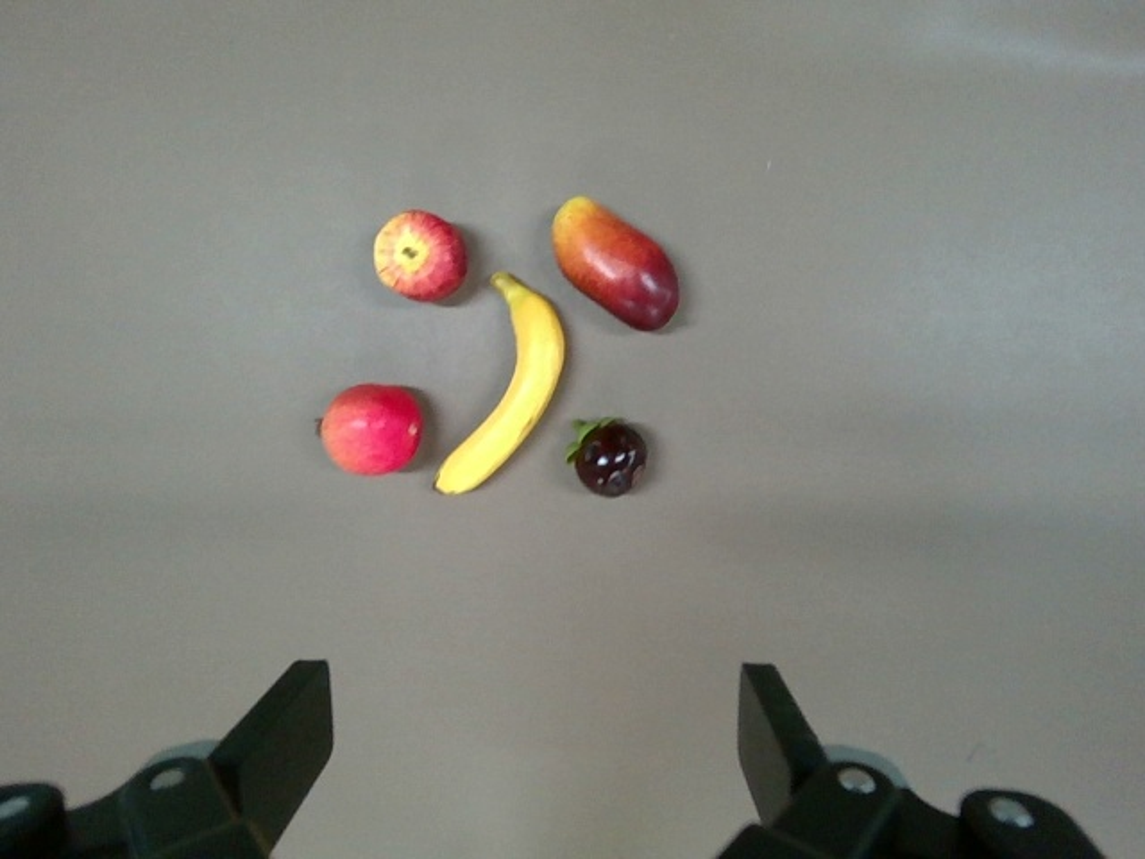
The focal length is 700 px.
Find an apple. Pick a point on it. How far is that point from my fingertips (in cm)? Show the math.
Where the fingertips would meet: pixel (534, 699), depth ≈ 16.4 cm
Apple: pixel (419, 249), depth ≈ 52.9 cm
Ahead = object depth − fingertip depth = 52.9 − 16.4 = 36.5 cm
Right of the fingertips ≈ -11.1 cm
Down from the fingertips ≈ -20.6 cm
Total distance = √(ahead² + right² + down²) = √(36.5² + (-11.1)² + (-20.6)²) = 43.4 cm
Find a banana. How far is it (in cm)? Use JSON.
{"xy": [539, 331], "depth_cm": 55.6}
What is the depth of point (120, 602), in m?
0.660
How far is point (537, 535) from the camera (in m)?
0.612
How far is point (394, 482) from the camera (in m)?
0.619
